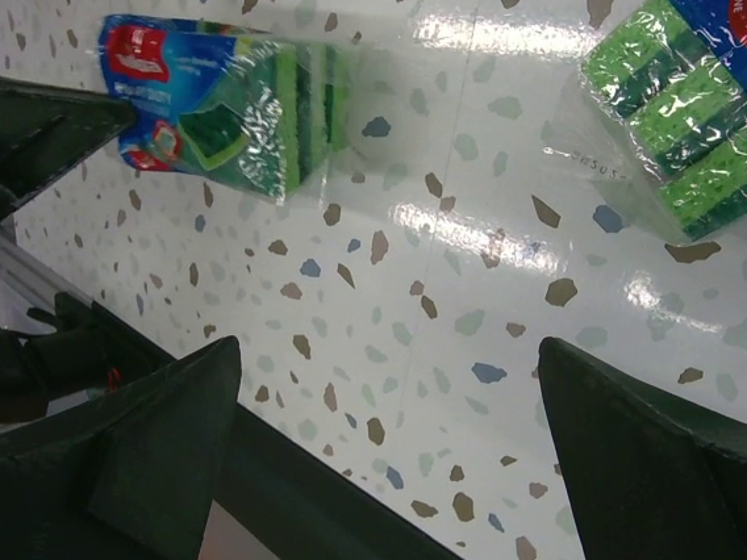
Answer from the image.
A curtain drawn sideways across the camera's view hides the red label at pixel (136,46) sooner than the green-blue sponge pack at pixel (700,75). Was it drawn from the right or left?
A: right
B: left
B
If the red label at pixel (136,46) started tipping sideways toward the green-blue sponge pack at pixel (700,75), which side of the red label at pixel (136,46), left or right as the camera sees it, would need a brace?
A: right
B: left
A
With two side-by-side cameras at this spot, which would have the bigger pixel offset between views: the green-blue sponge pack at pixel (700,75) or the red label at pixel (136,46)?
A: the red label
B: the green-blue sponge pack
B
